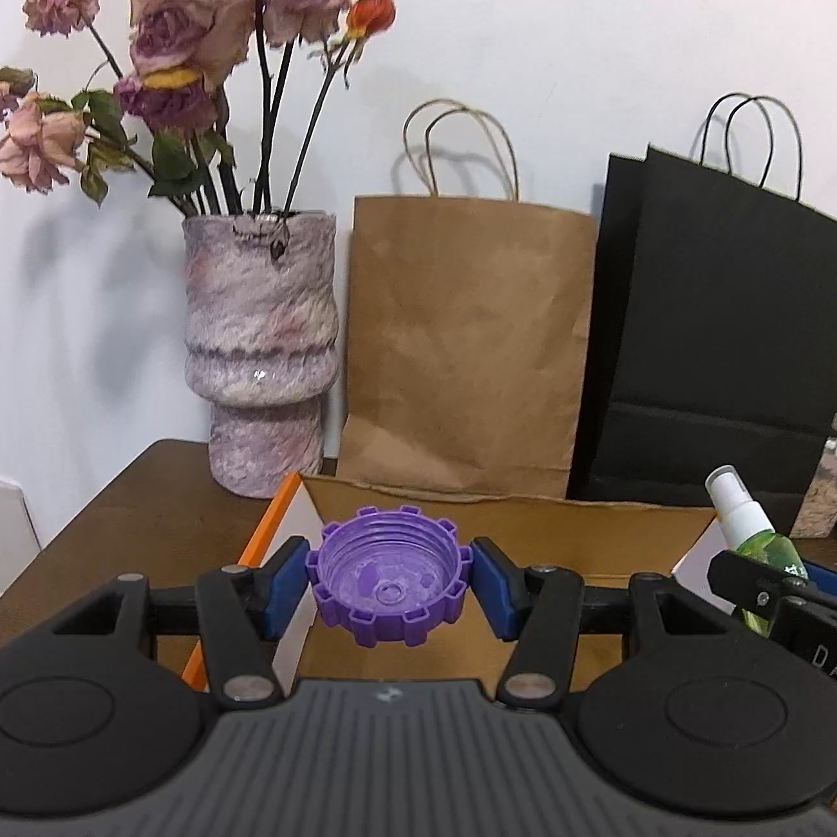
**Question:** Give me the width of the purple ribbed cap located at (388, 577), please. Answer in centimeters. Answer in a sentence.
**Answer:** Width-wise, the purple ribbed cap located at (388, 577) comes in at 4.6 cm.

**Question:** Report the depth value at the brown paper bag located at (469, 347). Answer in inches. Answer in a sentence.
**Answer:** From the viewpoint of this photo, the brown paper bag located at (469, 347) is 14.9 in away.

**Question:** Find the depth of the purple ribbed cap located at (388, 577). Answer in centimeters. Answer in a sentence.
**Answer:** The purple ribbed cap located at (388, 577) has a depth from the camera of 14.3 cm.

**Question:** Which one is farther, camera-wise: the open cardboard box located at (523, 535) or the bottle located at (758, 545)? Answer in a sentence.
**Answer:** Of the open cardboard box located at (523, 535) and the bottle located at (758, 545), the one with the larger depth is the open cardboard box.

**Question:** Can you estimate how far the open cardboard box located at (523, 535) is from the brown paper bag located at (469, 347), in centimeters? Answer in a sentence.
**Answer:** The open cardboard box located at (523, 535) lies at a distance from the brown paper bag located at (469, 347) of about 15.2 cm.

